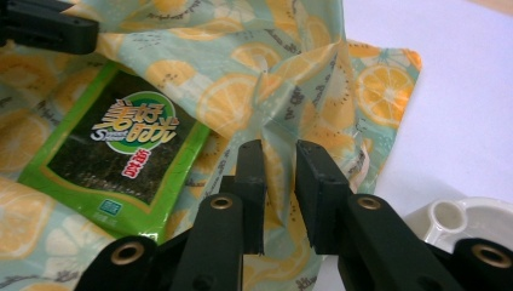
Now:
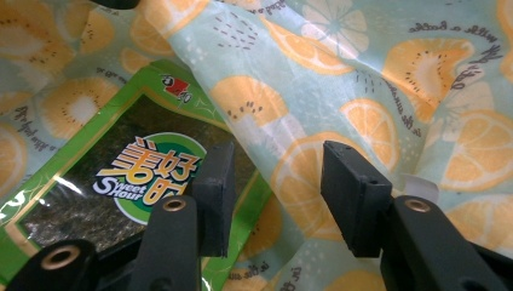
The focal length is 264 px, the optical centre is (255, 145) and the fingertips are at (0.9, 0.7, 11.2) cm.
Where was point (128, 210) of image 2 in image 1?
[117, 147]
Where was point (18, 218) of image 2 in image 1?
[46, 163]
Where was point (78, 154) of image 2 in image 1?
[77, 118]
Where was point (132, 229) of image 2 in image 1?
[120, 158]
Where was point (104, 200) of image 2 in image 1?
[100, 144]
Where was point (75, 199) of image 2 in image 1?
[80, 146]
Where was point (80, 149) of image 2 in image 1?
[78, 115]
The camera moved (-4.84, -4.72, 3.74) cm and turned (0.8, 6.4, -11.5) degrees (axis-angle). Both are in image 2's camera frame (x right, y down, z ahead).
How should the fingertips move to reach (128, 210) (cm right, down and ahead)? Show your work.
Same point in image 1: (117, 147)
Lens distortion: small
Corrected for the turn = (117, 147) rotated by (-0.8, -6.4, 11.5) degrees = (79, 118)
Shift in y = 118 − 210 = -92 px
Pixels from centre = 118 − 145 = -27 px
Depth = (focal length × move down − pixels from centre × move ahead) ÷ shift = (264 × (-4.72) − (-27) × 3.74) ÷ (-92) = (-1246.08 − (-100.98)) ÷ (-92) = -1145.1 ÷ (-92) = 12.4 cm
Right of the camera = (x − centre x) × depth ÷ focal length = (128 − 255) × 12.4 ÷ 264 = -6.0 cm
Down from the camera = (y − centre y) × depth ÷ focal length = (210 − 145) × 12.4 ÷ 264 = 3.1 cm
From the fingertips = (right, down, depth) − fingertips = (-6.0, 3.1, 12.4) − (0.9, 0.7, 11.2) = (-6.9, 2.4, 1.2) cm
Between the fingers? no
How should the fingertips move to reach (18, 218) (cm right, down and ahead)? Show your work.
Same point in image 1: (46, 163)
Lens distortion: small
Corrected for the turn = (46, 163) rotated by (-0.8, -6.4, 11.5) degrees = (-6, 119)
Shift in y = 119 − 218 = -99 px
Pixels from centre = 119 − 145 = -26 px
Depth = (focal length × move down − pixels from centre × move ahead) ÷ shift = (264 × (-4.72) − (-26) × 3.74) ÷ (-99) = (-1246.08 − (-97.24)) ÷ (-99) = -1148.84 ÷ (-99) = 11.6 cm
Right of the camera = (x − centre x) × depth ÷ focal length = (18 − 255) × 11.6 ÷ 264 = -10.4 cm
Down from the camera = (y − centre y) × depth ÷ focal length = (218 − 145) × 11.6 ÷ 264 = 3.2 cm
From the fingertips = (right, down, depth) − fingertips = (-10.4, 3.2, 11.6) − (0.9, 0.7, 11.2) = (-11.3, 2.5, 0.4) cm
Between the fingers? no
